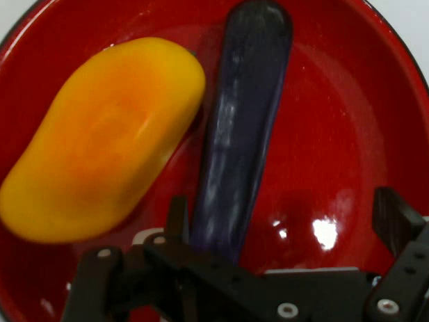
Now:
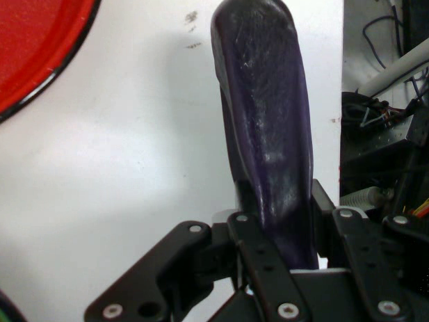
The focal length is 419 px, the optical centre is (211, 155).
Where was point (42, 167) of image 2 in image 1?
out of view
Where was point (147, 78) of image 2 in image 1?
out of view
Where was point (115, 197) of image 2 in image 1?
out of view
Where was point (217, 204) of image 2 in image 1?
out of view
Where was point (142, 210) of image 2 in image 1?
out of view
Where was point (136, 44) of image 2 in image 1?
out of view
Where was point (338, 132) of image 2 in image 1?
out of view
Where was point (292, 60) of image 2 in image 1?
moved
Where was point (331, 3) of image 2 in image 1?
out of view
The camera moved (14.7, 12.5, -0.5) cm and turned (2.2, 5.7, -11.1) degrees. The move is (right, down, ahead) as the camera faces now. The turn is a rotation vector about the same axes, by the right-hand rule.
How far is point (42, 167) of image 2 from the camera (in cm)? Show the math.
Match in image 1: out of view, so can't triangulate
Depth: about 22.6 cm
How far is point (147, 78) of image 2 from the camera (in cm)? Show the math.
Match in image 1: out of view, so can't triangulate
Depth: about 24.9 cm
